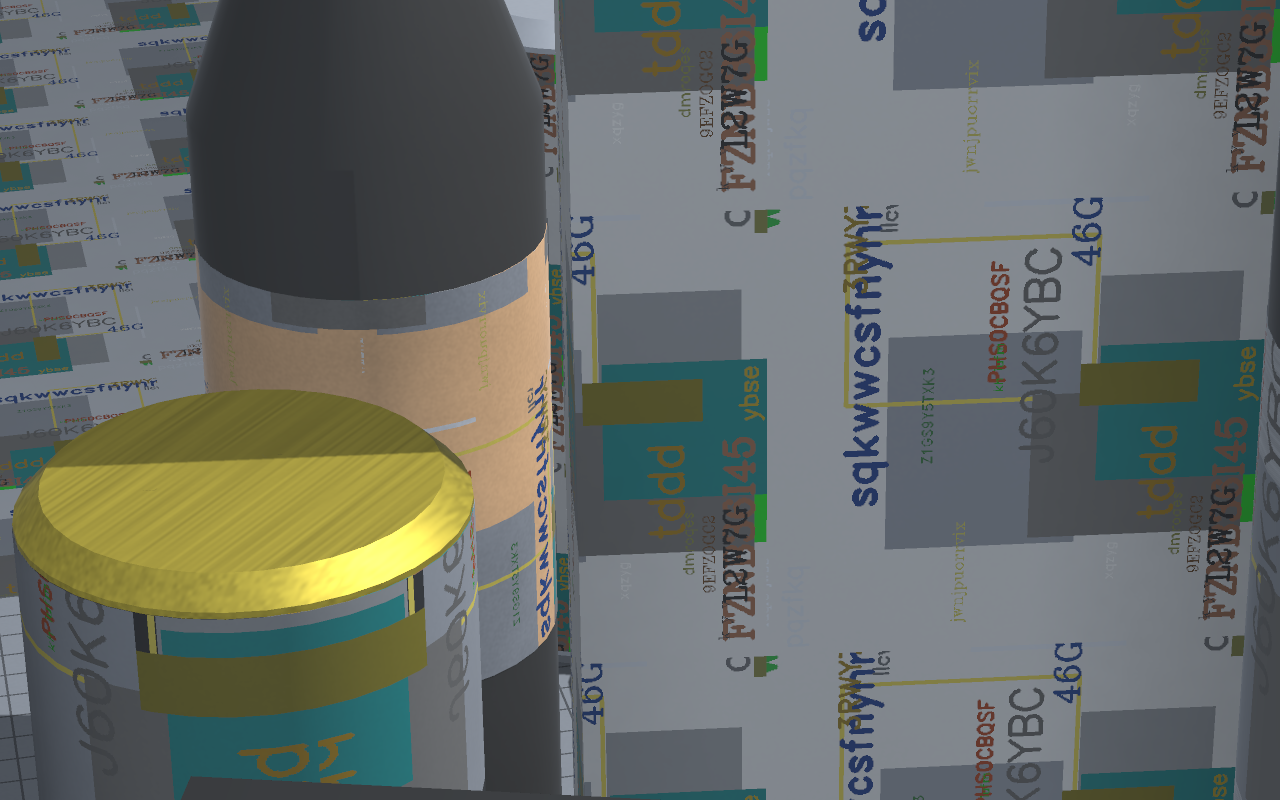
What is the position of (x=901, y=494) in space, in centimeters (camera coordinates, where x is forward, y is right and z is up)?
(54.6, 4.0, -1.4)

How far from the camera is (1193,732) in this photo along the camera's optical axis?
568 mm

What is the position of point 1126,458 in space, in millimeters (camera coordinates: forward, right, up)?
(546, 74, -9)

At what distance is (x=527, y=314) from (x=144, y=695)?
13.4cm

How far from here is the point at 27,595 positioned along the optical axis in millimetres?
506

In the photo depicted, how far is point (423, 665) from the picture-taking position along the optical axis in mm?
505

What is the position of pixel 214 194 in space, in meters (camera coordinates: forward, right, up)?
(0.591, -0.070, 0.034)

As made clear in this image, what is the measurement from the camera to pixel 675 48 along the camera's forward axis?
20.18 inches

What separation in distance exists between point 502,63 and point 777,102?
84 mm

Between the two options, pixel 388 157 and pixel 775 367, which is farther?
pixel 388 157

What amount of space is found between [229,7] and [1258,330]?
175 millimetres

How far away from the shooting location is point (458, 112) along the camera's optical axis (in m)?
0.581

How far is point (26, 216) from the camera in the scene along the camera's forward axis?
119.77 inches

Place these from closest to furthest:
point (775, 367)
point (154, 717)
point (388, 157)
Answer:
point (154, 717), point (775, 367), point (388, 157)

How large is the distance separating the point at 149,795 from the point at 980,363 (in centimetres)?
13.9

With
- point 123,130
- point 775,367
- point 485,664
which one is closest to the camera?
point 775,367

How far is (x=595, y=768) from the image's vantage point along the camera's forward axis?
564 mm

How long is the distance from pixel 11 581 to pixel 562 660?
1801 millimetres

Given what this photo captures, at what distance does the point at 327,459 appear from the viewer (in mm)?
519

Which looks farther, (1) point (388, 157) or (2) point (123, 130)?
(2) point (123, 130)

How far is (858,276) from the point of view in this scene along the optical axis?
530mm

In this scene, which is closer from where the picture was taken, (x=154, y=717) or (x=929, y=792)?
(x=154, y=717)

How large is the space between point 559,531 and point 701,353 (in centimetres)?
16.3
